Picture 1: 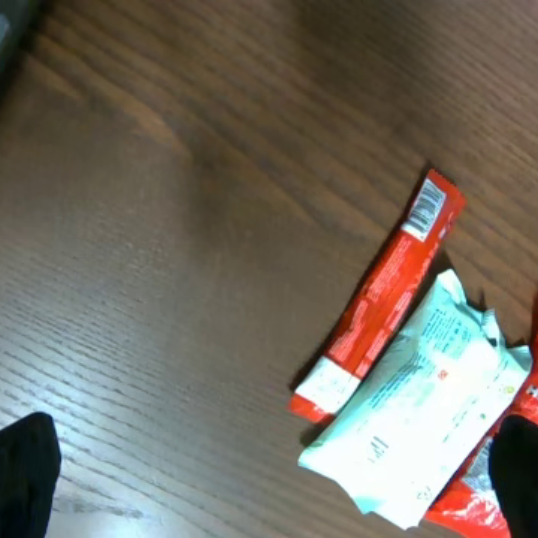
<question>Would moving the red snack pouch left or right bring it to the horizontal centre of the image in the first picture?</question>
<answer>left</answer>
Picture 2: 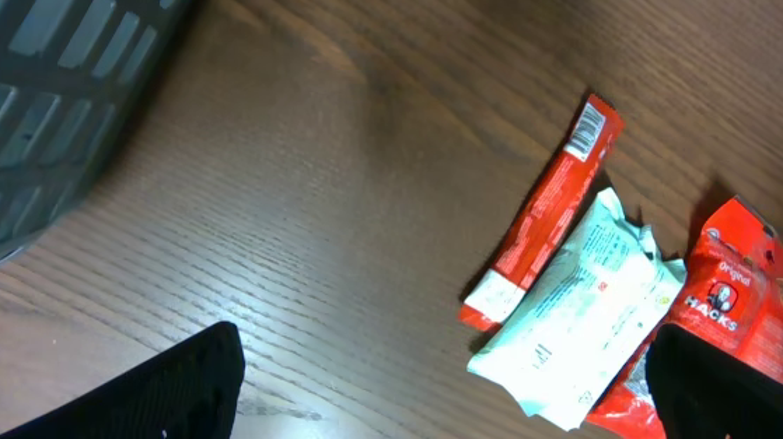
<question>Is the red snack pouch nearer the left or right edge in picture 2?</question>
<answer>right</answer>
